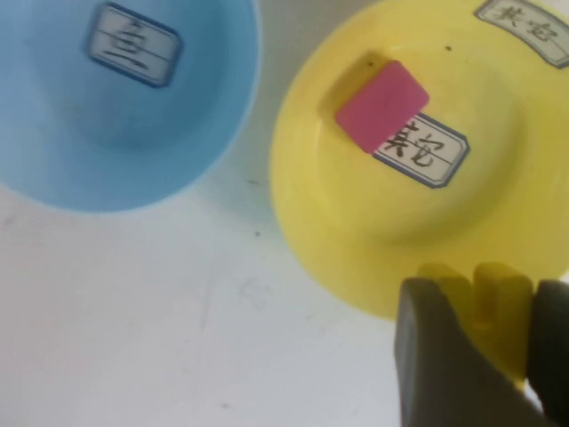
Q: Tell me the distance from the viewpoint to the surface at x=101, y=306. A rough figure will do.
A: Approx. 26 cm.
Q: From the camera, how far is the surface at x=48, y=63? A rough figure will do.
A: Approx. 23 cm.
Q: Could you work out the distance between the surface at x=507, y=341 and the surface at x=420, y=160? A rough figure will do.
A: Approx. 12 cm.
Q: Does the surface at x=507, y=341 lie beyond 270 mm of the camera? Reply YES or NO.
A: NO.
